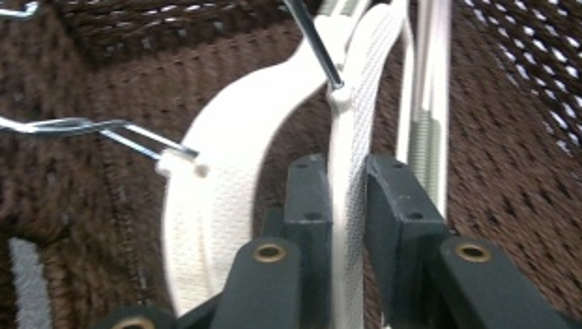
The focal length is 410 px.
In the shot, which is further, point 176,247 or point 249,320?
point 176,247

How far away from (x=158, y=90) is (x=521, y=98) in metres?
0.222

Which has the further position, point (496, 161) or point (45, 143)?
point (496, 161)

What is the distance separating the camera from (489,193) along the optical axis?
0.718 feet

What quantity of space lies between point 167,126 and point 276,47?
8.3cm

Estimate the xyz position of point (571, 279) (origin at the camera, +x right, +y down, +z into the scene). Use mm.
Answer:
(143, 59, 199)

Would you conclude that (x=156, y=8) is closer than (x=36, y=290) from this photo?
No

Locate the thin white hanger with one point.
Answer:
(347,124)

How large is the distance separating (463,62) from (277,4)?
5.05 inches

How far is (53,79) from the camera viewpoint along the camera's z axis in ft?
0.606

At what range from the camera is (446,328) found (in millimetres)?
69

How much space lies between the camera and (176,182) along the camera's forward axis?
4.98 inches

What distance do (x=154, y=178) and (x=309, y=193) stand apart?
0.154 meters

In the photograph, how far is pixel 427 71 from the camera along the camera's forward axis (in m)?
0.243

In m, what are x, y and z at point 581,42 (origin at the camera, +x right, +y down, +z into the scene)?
(0.151, -0.064, 0.202)

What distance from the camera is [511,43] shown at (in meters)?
0.248

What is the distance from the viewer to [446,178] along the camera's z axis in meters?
0.222

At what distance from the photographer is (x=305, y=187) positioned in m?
0.093
